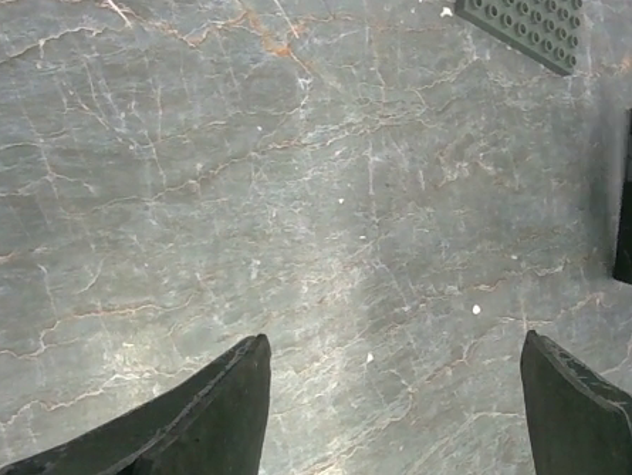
**Question:** Quick one: depth of pixel (445,100)? No need to be exact.
**Answer:** From the lens, pixel (445,100) is about 41 centimetres away.

**Question:** Quick one: depth of pixel (74,44)? No need to be exact.
**Answer:** From the lens, pixel (74,44) is about 29 centimetres away.

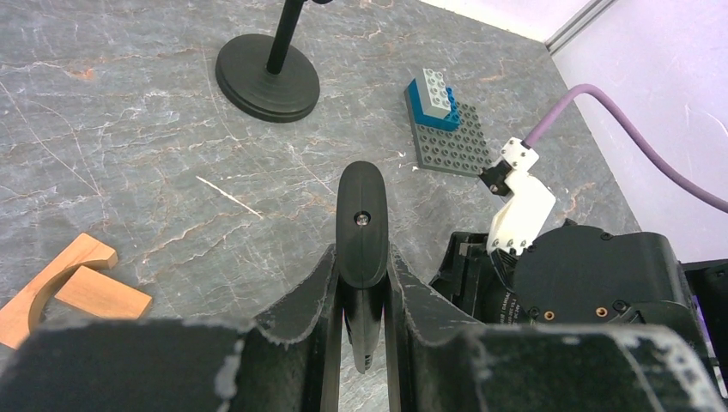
**Question:** Quick one: depth of pixel (46,118)? No need to be exact.
**Answer:** From the lens, pixel (46,118) is about 30 centimetres away.

**Question:** Quick one: depth of the remote at pixel (360,219)? No need to be exact.
**Answer:** From the lens, the remote at pixel (360,219) is about 10 centimetres away.

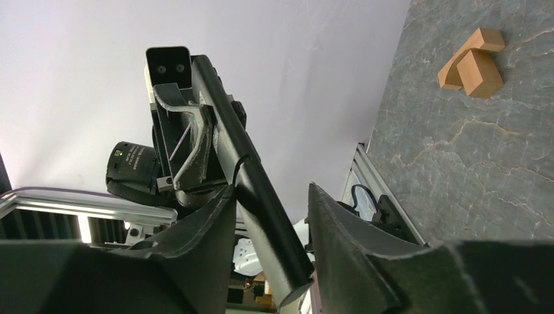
**Question:** Quick one: depth of the remote control at pixel (252,184)? No need to be exact.
**Answer:** From the lens, the remote control at pixel (252,184) is about 14 centimetres away.

**Question:** Quick one: depth of pixel (75,72)? No need to be exact.
**Answer:** From the lens, pixel (75,72) is about 64 centimetres away.

